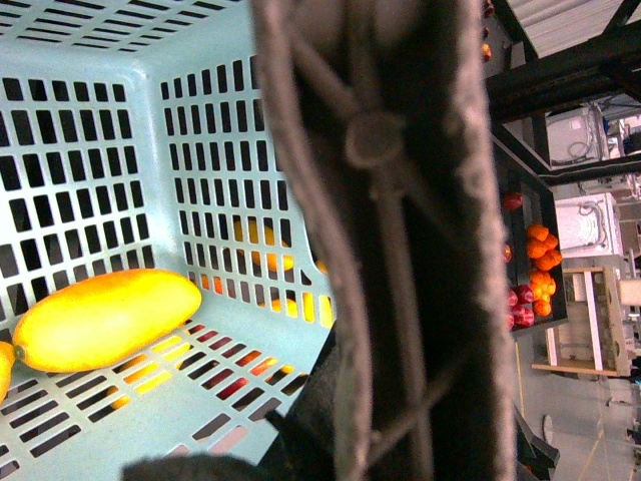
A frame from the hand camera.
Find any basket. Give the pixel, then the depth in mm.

[91, 170], 278 millimetres

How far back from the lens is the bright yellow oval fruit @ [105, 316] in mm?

In camera coordinates, the bright yellow oval fruit @ [105, 316] has a depth of 266 millimetres.

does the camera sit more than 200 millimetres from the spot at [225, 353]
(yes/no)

yes

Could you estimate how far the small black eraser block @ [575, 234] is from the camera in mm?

I'd need a view that shows the small black eraser block, and this one doesn't.

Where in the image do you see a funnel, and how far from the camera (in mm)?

I can't find the funnel in this picture.

